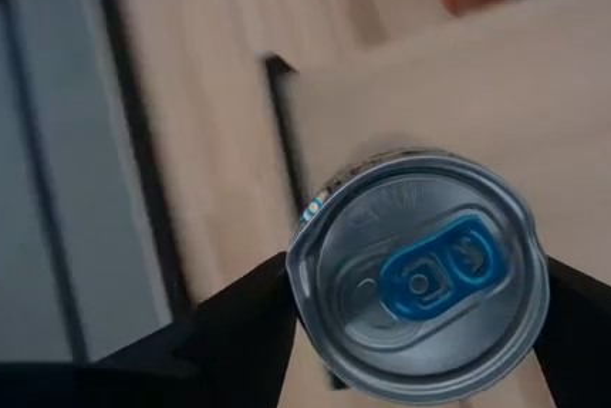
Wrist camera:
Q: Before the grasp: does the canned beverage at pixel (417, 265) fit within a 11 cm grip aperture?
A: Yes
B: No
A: A
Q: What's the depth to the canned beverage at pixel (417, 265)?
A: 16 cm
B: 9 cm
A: B
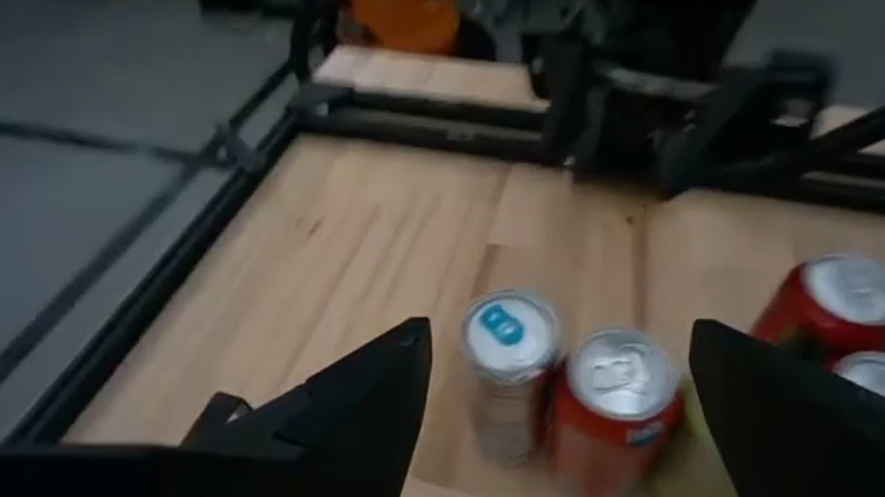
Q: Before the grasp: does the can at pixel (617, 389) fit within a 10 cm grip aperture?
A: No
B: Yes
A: B
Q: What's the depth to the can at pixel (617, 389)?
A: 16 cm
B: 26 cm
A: B
